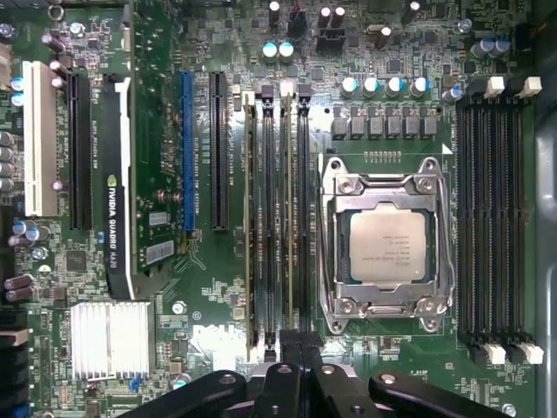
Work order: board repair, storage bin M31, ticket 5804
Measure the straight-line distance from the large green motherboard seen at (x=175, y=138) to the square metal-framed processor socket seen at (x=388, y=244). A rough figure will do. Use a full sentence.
Measured in 3D, the distance from the large green motherboard seen at (x=175, y=138) to the square metal-framed processor socket seen at (x=388, y=244) is 130 mm.
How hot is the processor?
I can't tell its temperature from a photo.
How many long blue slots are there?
Just one.
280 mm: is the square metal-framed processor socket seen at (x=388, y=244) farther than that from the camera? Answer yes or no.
No
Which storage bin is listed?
Bin M31.
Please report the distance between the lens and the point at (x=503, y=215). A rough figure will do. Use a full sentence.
From the lens, the point at (x=503, y=215) is about 198 mm away.
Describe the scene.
A green computer motherboard fills the view, with a processor in a metal frame, memory slots on both sides of it, and a graphics card on the left. A pale finned heatsink sits at the lower left. Black gripper fingers reach in from the bottom edge.
